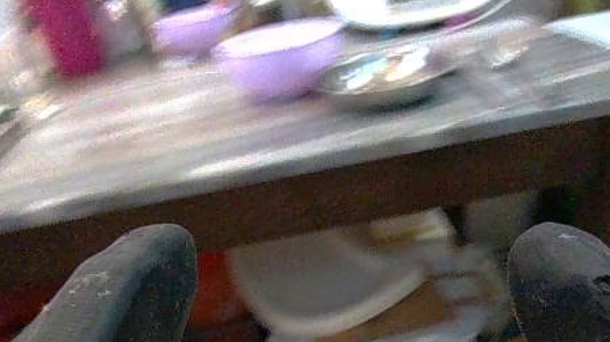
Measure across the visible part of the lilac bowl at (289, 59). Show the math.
Physical span ≈ 13.1 cm
Edges: (227, 74), (343, 47)
Span in the image = √((343 - 227)² + (74 - 47)²) = 119 px
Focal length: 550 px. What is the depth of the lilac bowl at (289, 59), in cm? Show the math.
Distance = focal length · physical span / span in the image = 550 · 13.1 / 119 = 60.5 cm
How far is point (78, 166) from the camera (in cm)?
54.1
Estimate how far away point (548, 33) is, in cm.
66.3
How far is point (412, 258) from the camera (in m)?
0.962
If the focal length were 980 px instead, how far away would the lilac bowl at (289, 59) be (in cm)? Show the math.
Distance = focal length · physical span / span in the image = 980 · 13.1 / 119 = 107.9 cm
